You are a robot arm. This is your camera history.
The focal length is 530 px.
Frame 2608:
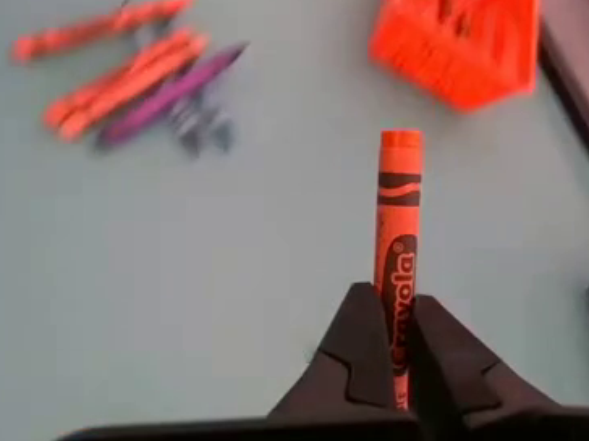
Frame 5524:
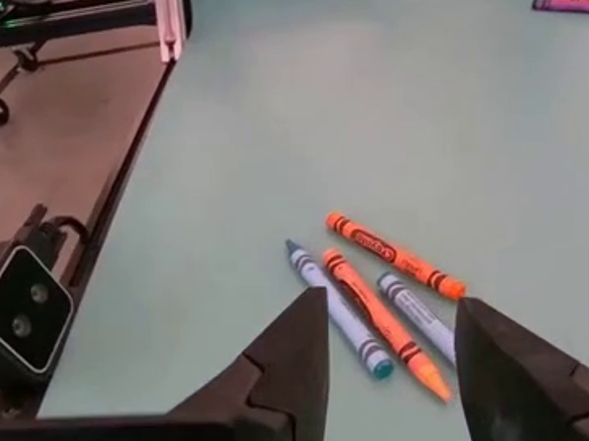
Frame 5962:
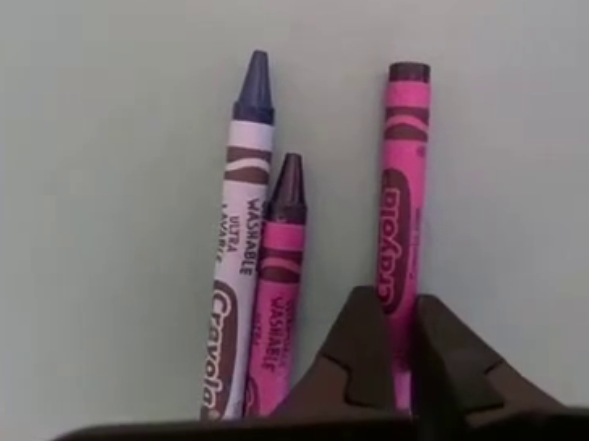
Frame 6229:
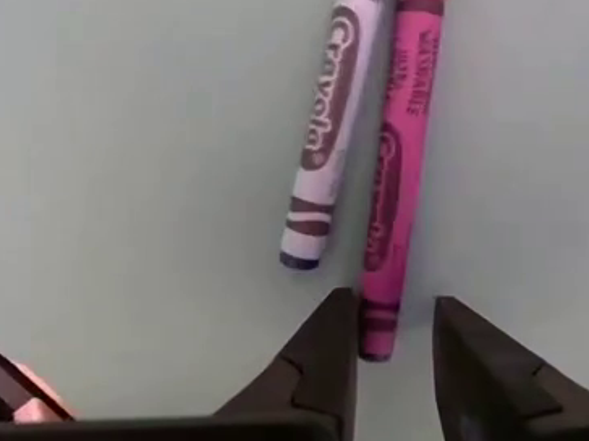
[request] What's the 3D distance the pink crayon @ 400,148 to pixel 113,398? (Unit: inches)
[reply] 3.3 inches
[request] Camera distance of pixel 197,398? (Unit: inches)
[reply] 4.8 inches
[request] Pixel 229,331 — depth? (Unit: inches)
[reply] 4.6 inches
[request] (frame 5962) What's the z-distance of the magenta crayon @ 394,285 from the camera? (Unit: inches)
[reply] 4.0 inches
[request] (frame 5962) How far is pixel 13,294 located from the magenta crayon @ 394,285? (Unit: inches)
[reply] 2.9 inches
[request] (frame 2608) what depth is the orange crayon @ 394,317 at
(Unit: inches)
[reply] 3.7 inches
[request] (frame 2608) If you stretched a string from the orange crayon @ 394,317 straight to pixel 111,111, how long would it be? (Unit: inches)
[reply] 8.6 inches
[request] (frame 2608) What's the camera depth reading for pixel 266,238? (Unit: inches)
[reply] 11.2 inches
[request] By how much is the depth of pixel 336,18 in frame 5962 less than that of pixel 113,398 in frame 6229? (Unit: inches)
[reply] 0.8 inches
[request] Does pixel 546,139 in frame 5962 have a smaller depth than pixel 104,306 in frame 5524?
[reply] yes
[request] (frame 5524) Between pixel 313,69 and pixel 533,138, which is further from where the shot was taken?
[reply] pixel 313,69
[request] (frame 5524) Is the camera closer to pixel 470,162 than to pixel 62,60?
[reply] yes
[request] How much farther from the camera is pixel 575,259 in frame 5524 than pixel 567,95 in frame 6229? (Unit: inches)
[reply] 4.9 inches
